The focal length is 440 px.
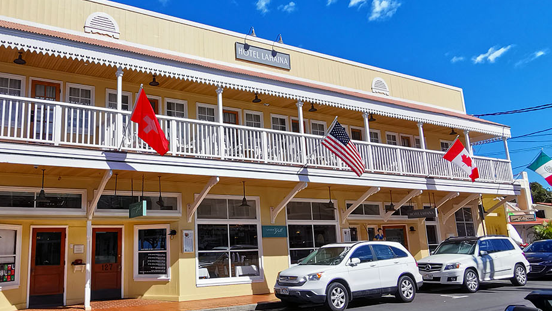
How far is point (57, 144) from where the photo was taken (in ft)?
32.7

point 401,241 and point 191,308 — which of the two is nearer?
point 191,308

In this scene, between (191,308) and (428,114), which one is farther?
(428,114)

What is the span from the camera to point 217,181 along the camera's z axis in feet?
41.9

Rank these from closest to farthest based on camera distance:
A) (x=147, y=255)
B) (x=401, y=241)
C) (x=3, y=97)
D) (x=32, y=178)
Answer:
1. (x=3, y=97)
2. (x=32, y=178)
3. (x=147, y=255)
4. (x=401, y=241)

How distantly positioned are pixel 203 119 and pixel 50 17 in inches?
228

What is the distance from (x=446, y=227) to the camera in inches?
825

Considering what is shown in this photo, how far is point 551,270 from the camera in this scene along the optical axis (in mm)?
18515

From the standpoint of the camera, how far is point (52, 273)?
11846 mm

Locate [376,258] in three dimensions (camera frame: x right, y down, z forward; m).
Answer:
(2.68, 2.83, 12.76)

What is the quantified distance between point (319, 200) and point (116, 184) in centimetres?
759

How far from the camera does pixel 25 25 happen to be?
12.0 metres

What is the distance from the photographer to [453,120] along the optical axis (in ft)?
66.2

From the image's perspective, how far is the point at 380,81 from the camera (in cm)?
2125

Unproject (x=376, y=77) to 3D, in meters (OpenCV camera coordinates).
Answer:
(4.42, -3.52, 21.24)

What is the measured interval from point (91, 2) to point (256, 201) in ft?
27.8

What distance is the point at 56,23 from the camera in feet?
42.0

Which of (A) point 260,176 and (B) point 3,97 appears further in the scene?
(A) point 260,176

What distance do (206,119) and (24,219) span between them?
6.66 m

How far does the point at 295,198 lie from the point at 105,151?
7598 mm

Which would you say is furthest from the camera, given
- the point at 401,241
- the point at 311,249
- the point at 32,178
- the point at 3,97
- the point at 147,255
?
the point at 401,241

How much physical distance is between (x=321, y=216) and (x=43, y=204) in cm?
975

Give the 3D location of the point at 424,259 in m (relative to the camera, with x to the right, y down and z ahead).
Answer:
(5.00, 3.59, 16.27)
